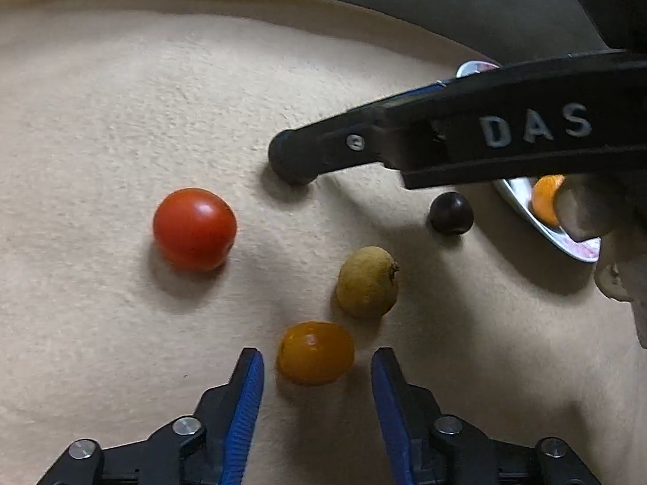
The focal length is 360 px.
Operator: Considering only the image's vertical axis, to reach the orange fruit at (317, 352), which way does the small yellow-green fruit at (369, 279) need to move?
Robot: down
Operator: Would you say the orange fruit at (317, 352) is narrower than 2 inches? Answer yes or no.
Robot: yes
